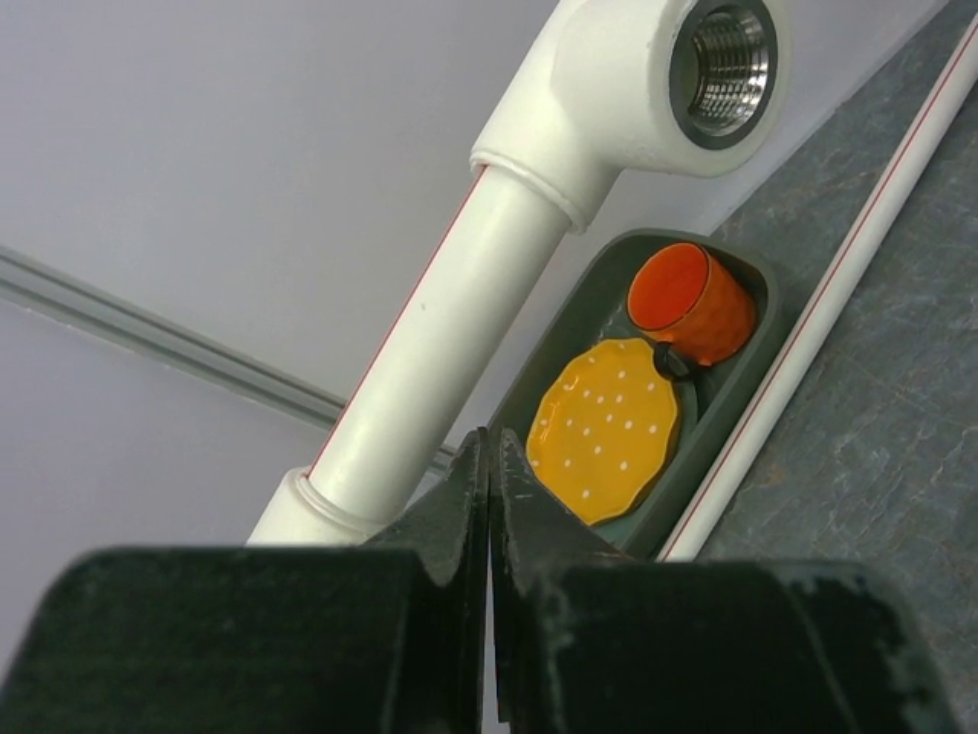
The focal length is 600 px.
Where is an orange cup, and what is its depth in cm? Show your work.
Position in the image: (688, 302)
Edges: (658, 340), (727, 270)
Apparent size = √((727 − 658)² + (340 − 270)²) = 98 px
Real size ≈ 8.3 cm
Distance from the camera = focal length × real size ÷ apparent size = 600 × 8.3 ÷ 98 = 50.8 cm
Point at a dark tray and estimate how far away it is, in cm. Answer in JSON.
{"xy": [592, 317], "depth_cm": 67.2}
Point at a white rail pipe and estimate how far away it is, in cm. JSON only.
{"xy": [935, 129], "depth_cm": 47.0}
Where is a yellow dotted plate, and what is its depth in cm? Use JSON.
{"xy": [605, 424], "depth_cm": 59.4}
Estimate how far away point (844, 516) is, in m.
0.418
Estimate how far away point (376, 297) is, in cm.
63.1
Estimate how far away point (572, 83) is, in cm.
12.4
